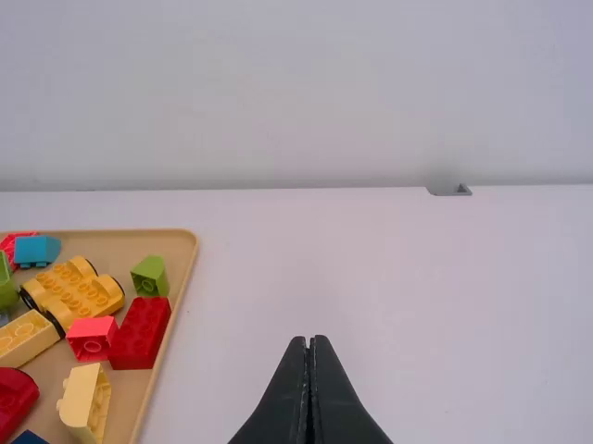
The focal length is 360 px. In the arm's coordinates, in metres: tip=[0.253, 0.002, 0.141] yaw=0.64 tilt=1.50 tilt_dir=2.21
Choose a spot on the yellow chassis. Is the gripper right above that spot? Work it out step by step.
Yellow chassis: at (84, 294)
Going straight down, the gripper lands: below the picture
Offset right in the picture ~ -0.209 m
Offset up in the picture ~ 0.196 m
Picture right, in the arm's axes = (cos(yaw), sin(yaw)) = (cos(0.64), sin(0.64)) = (0.802, 0.597)
Picture up, in the arm's axes = (-sin(yaw), cos(yaw)) = (-0.597, 0.802)
Move = offset right * picture right + offset up * picture up = -0.209 * (0.802, 0.597) + 0.196 * (-0.597, 0.802) = (-0.285, 0.032) m
Goal = tip + move = (0.253, 0.002) + (-0.285, 0.032) = (-0.032, 0.034) m
Distance to move = sqrt((-0.285)**2 + 0.032**2) = 0.287 m
Lined up (within 0.02 m)? 0.287 >= 0.02, so no
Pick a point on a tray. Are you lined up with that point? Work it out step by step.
Tray: at (131, 393)
Going straight down, the gripper lands: below the picture
Offset right in the picture ~ -0.134 m
Offset up in the picture ~ 0.108 m
Picture right, in the arm's axes = (cos(yaw), sin(yaw)) = (cos(0.64), sin(0.64)) = (0.802, 0.597)
Picture up, in the arm's axes = (-sin(yaw), cos(yaw)) = (-0.597, 0.802)
Move = offset right * picture right + offset up * picture up = -0.134 * (0.802, 0.597) + 0.108 * (-0.597, 0.802) = (-0.172, 0.007) m
Goal = tip + move = (0.253, 0.002) + (-0.172, 0.007) = (0.081, 0.009) m
Distance to move = sqrt((-0.172)**2 + 0.007**2) = 0.172 m
Lined up (within 0.02 m)? 0.172 >= 0.02, so no
